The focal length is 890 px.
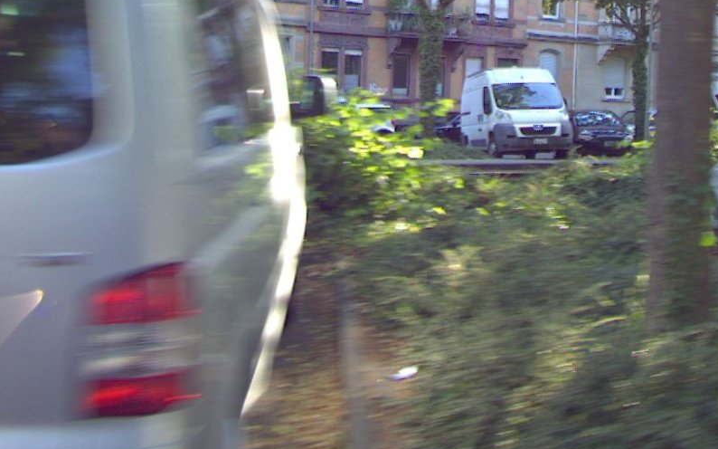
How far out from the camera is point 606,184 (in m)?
9.69

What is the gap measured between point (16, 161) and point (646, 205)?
2.91 m

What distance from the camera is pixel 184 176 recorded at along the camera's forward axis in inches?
73.0

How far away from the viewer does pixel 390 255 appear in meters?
6.03

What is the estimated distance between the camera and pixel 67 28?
1.68 meters

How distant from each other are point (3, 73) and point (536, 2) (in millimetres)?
42987

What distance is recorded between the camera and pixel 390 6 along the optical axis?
3766 cm

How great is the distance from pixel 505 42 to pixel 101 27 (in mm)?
41297

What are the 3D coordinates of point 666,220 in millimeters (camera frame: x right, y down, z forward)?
(1317, -22, 3856)

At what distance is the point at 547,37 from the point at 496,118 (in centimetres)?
2219

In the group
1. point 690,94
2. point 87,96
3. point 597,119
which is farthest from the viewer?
point 597,119

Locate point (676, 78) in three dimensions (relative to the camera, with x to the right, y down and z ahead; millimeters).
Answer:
(1361, -602, 3778)

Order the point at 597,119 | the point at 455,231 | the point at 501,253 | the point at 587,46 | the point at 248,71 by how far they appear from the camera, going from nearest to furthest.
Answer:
the point at 248,71
the point at 501,253
the point at 455,231
the point at 597,119
the point at 587,46

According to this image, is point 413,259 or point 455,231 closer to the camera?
point 413,259

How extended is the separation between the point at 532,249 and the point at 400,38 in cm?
3416

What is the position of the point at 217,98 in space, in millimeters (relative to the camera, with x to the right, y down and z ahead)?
(-399, -343, 2496)

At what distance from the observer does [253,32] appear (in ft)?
12.4

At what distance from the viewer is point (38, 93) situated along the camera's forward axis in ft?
5.37

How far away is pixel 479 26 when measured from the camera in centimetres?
4075

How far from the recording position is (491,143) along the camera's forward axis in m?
22.8

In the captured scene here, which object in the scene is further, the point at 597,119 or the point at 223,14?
the point at 597,119

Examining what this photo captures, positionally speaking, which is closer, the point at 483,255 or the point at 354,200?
the point at 483,255

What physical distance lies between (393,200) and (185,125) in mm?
6447
